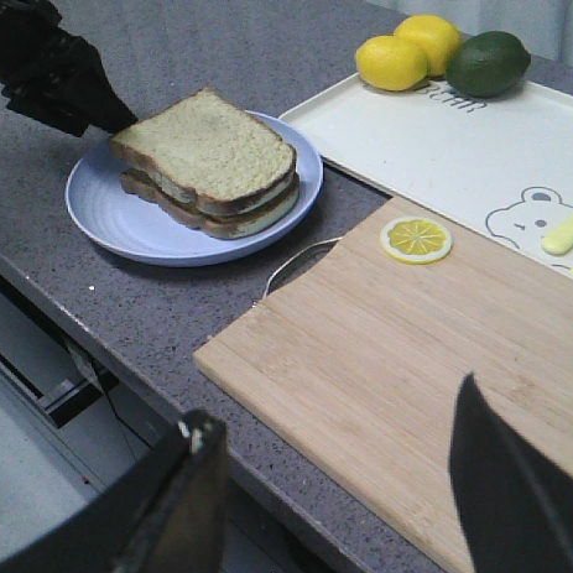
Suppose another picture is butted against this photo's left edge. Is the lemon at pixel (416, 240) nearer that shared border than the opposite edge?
No

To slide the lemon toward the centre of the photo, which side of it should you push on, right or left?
Right

